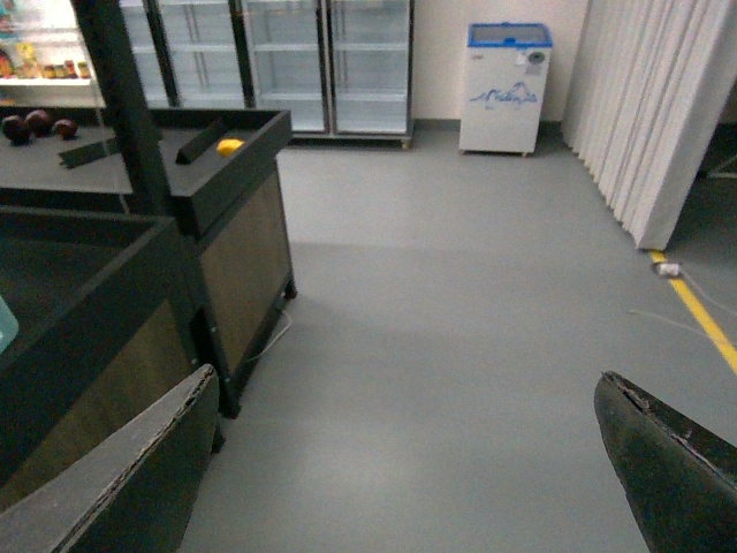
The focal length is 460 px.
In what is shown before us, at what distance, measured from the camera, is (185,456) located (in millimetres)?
84

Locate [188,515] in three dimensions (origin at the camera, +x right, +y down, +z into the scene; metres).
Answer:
(-0.035, 0.045, 0.087)

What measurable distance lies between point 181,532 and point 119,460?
0.03 m

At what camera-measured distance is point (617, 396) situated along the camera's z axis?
0.302 ft

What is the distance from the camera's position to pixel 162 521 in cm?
7.8

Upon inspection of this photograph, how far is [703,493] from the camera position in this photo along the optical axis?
7.2 centimetres

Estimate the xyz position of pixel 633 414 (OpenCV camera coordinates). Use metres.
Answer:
(0.050, 0.025, 0.086)

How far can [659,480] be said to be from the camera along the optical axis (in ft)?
0.27

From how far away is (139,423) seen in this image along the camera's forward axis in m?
0.08

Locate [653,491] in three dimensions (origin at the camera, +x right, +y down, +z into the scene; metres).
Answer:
(0.051, 0.038, 0.082)

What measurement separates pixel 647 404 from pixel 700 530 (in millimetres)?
21

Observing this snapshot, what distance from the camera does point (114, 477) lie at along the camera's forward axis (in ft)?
0.22

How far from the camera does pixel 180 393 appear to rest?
86 millimetres

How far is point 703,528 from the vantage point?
7.2 centimetres

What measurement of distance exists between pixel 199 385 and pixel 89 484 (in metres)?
0.03
